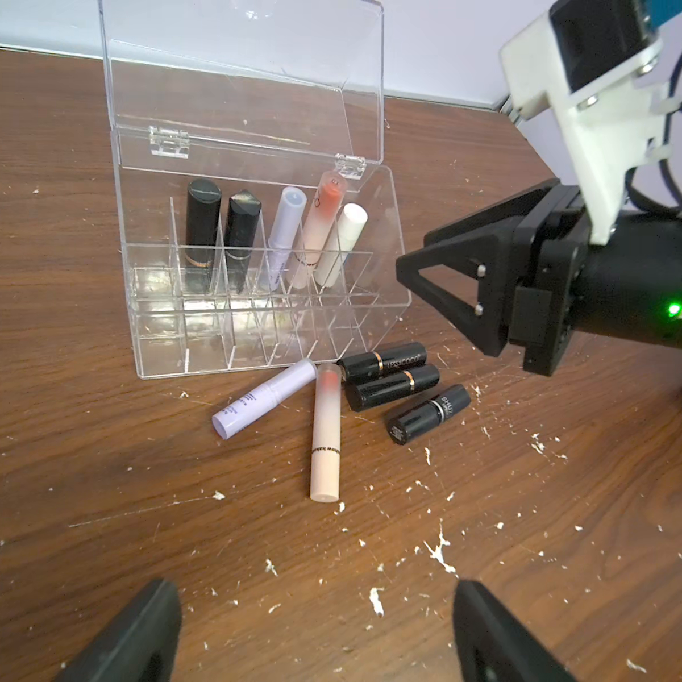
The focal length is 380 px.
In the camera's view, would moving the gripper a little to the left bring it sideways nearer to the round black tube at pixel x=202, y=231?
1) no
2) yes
2
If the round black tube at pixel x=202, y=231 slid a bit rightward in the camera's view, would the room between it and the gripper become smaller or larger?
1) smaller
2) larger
1
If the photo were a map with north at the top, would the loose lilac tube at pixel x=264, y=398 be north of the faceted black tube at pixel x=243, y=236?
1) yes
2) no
2
